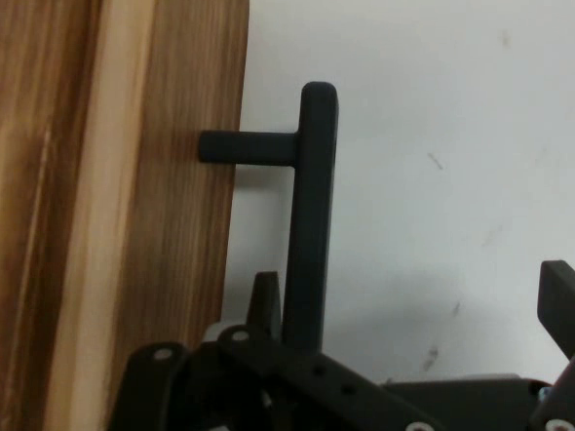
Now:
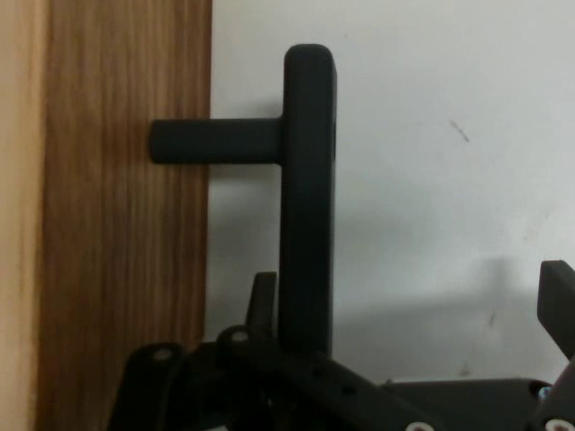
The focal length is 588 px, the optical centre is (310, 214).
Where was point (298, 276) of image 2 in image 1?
[303, 248]
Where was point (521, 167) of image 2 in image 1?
[482, 192]
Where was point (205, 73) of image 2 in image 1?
[236, 104]
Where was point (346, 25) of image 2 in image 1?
[351, 75]
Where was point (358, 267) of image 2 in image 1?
[348, 265]
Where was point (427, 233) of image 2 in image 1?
[405, 240]
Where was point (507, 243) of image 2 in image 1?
[468, 251]
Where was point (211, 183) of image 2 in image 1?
[234, 191]
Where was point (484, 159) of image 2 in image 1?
[453, 184]
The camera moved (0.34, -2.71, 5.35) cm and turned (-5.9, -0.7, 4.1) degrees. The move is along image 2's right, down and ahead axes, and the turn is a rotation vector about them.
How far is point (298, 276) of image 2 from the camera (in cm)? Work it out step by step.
Match in image 1: (303, 248)
Lens distortion: small
Without the rotation = (303, 248) rotated by (5.9, 0.7, -4.1) degrees = (310, 188)
Parallax in y = 188 − 276 = -88 px
Pixels from centre = 188 − 214 = -26 px
Depth = (focal length × move down − pixels from centre × move ahead) / parallax = (588 × (-2.71) − (-26) × 5.35) / (-88) = (-1593.48 − (-139.1)) / (-88) = -1454.38 / (-88) = 16.5 cm
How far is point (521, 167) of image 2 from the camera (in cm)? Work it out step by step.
Match in image 1: (482, 192)
Lens distortion: small
Without the rotation = (482, 192) rotated by (5.9, 0.7, -4.1) degrees = (487, 118)
Parallax in y = 118 − 167 = -49 px
Pixels from centre = 118 − 214 = -96 px
Depth = (focal length × move down − pixels from centre × move ahead) / parallax = (588 × (-2.71) − (-96) × 5.35) / (-49) = (-1593.48 − (-513.6)) / (-49) = -1079.88 / (-49) = 22.0 cm
